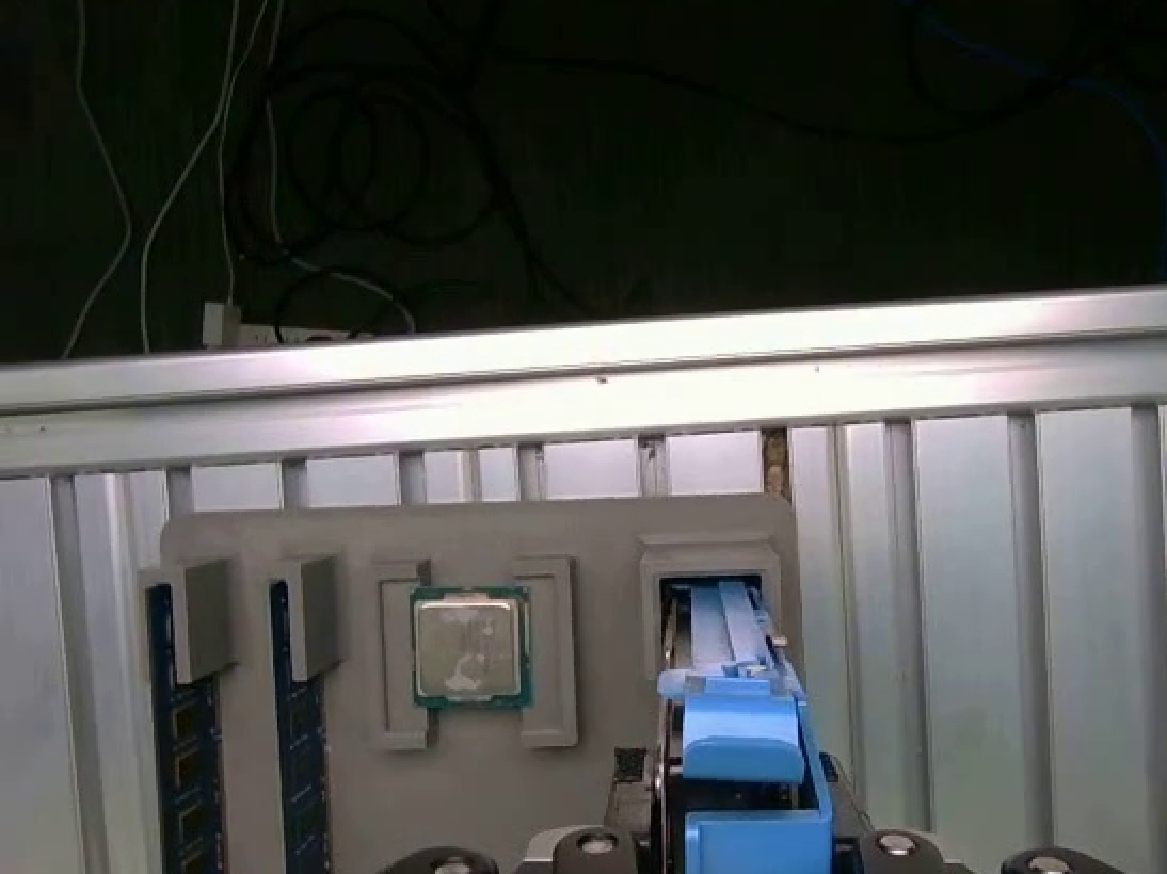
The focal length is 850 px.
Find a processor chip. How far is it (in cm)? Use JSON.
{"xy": [466, 629], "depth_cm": 25.9}
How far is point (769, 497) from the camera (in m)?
0.27
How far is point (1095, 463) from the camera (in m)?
0.27
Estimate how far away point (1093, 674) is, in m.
0.28
